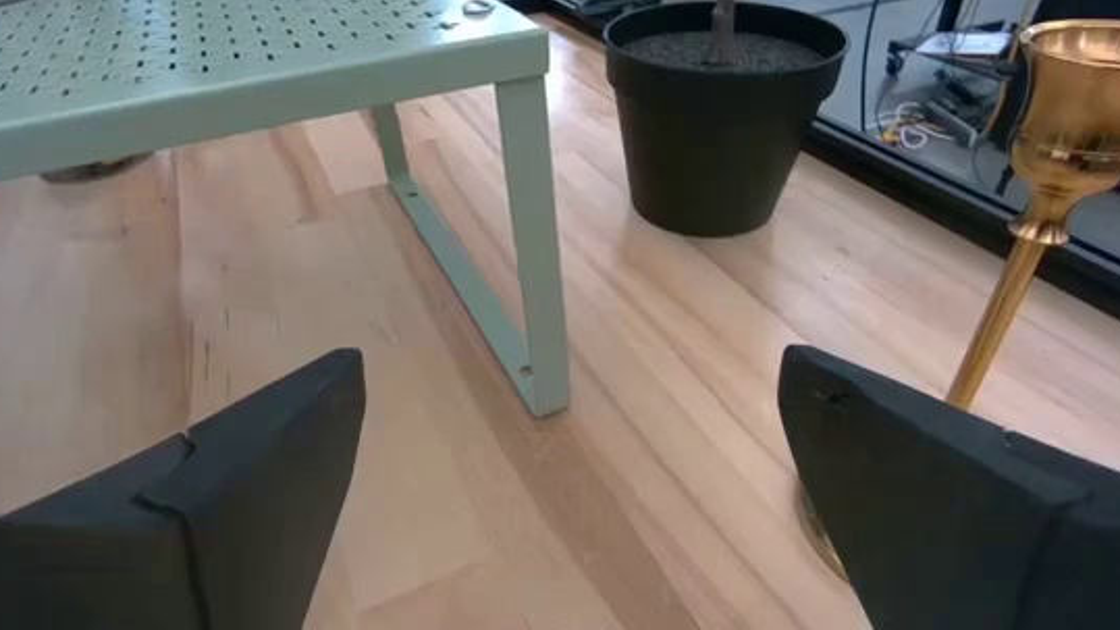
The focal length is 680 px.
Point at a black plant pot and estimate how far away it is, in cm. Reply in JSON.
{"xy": [713, 123], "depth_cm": 31.2}
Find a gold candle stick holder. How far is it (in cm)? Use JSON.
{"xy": [1106, 65], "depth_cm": 12.5}
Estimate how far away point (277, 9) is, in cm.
21.1
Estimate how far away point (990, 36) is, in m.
2.856
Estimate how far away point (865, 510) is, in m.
0.086
